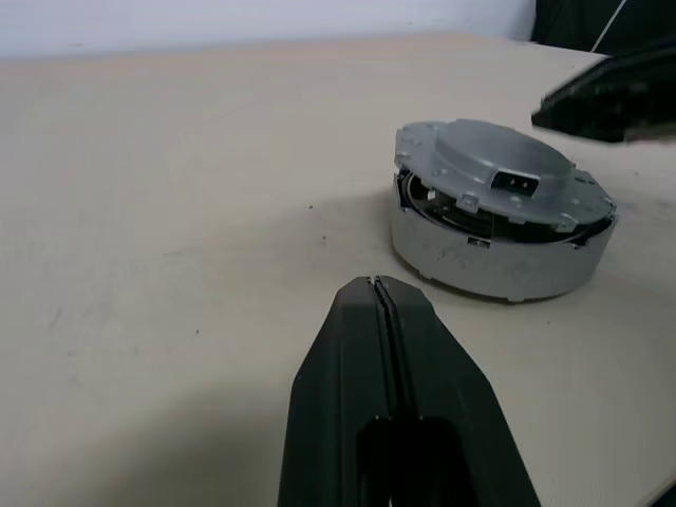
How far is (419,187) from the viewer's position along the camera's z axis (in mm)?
187

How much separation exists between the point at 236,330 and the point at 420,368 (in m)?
0.098

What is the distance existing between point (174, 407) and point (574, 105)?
6.81 inches

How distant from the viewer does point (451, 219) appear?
170 millimetres

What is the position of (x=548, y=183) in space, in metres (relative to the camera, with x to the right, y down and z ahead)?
(0.080, -0.027, 0.157)

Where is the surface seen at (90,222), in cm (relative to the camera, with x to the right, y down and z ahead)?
(-12.6, -1.7, 21.1)

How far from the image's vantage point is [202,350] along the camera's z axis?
14.1 centimetres

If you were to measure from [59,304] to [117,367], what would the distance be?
0.157 ft

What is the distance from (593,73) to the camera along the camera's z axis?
151mm

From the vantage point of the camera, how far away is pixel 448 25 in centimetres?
79.6

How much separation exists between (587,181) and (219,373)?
171 millimetres

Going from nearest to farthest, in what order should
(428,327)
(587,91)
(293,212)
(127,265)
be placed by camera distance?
(428,327) → (587,91) → (127,265) → (293,212)

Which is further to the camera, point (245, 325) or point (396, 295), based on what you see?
point (245, 325)

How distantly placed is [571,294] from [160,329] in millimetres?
166

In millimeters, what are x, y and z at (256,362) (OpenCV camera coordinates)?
(-27, 35, 136)

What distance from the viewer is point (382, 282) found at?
0.293 ft

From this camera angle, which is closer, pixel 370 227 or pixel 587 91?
pixel 587 91

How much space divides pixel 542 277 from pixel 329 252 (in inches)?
3.52

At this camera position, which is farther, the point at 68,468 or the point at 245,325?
the point at 245,325

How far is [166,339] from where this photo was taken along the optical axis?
0.145m

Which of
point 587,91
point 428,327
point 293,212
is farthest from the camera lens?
point 293,212

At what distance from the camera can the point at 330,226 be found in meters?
0.209

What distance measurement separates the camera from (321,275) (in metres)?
0.176
